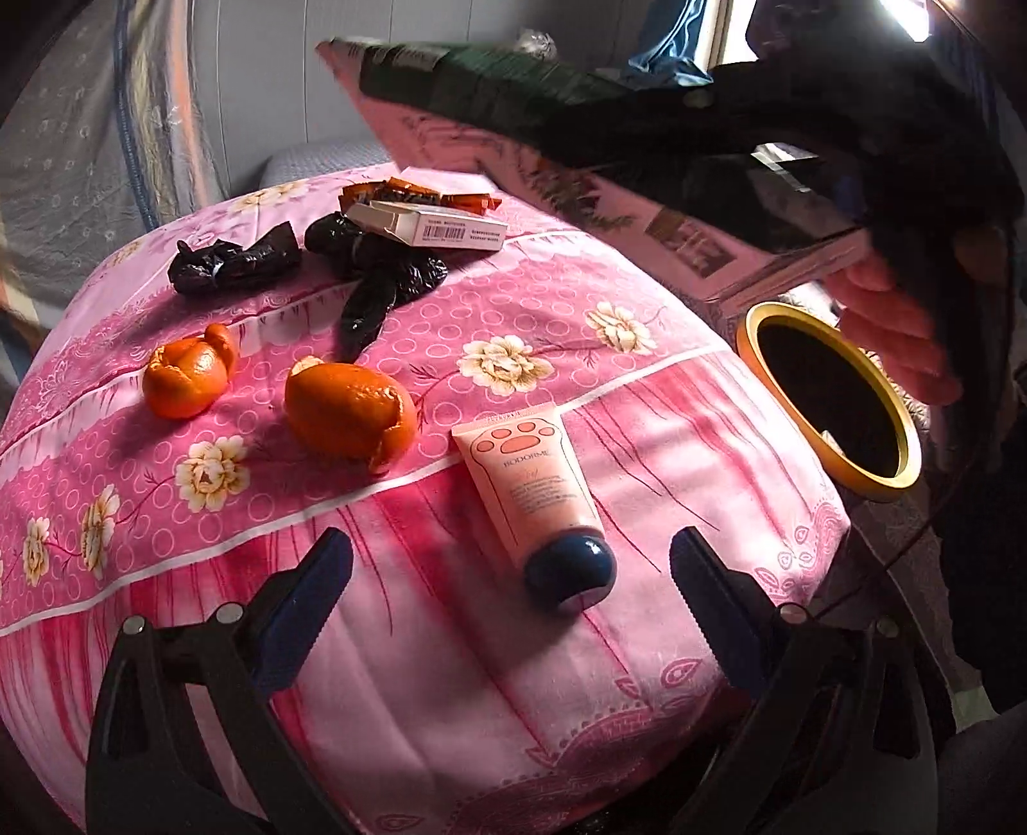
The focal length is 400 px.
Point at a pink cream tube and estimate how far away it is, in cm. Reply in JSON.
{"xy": [540, 495], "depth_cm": 14.3}
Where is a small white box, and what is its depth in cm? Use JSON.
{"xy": [437, 225], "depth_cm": 24.4}
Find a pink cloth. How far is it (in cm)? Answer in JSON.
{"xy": [411, 675], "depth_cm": 11.2}
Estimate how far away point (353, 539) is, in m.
0.145
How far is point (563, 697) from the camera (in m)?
0.110
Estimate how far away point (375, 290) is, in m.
0.253
